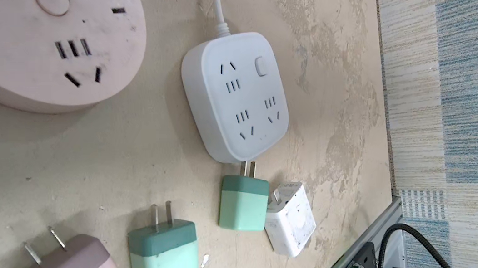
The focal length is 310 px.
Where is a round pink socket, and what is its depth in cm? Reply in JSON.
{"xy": [16, 5], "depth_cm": 14.5}
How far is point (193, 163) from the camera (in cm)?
25.8
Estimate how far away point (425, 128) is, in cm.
66.2
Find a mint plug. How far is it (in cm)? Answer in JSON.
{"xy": [162, 259], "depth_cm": 20.5}
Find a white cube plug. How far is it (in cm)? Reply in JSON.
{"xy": [291, 217], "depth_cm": 31.5}
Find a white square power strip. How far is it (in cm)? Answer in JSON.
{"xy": [236, 95], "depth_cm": 25.7}
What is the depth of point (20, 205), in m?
0.168
